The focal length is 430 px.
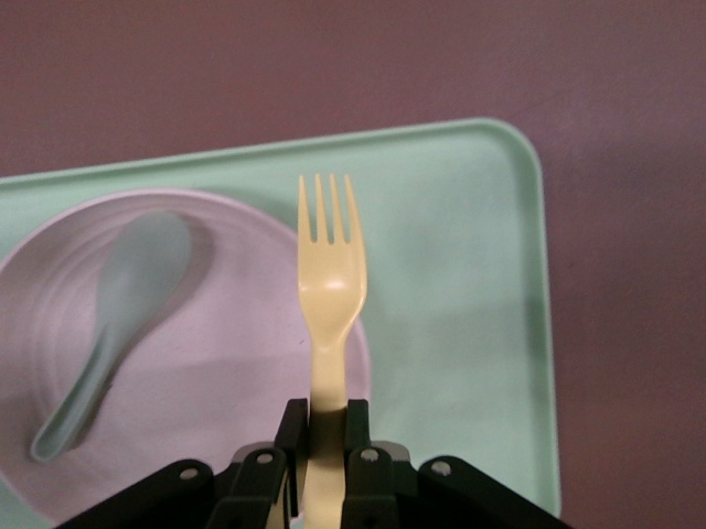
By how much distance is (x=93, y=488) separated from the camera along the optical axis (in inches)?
9.42

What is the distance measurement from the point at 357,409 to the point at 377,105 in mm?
158

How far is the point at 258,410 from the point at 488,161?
0.189 metres

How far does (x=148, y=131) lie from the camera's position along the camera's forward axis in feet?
0.728

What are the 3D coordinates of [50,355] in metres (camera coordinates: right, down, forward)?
(-0.161, 0.047, 0.223)

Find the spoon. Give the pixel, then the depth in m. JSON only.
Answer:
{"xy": [121, 309], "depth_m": 0.221}

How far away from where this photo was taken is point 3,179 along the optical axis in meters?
0.213

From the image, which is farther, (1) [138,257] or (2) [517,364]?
(2) [517,364]

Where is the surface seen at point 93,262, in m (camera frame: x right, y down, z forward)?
(-0.138, -0.002, 0.223)

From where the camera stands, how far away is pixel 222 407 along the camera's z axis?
9.47 inches

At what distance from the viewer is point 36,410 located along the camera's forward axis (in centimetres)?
22.4

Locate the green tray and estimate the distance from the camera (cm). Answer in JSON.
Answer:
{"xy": [452, 276], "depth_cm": 24.1}

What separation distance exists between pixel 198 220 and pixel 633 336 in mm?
263

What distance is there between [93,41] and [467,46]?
193 mm

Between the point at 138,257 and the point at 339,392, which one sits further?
the point at 138,257

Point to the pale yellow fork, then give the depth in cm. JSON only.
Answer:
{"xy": [329, 287], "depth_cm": 16.0}

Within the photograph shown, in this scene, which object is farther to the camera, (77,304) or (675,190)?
(675,190)

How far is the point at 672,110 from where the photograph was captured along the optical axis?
24.0 centimetres

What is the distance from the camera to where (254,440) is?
24.5 centimetres

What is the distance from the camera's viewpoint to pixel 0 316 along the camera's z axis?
0.207 metres
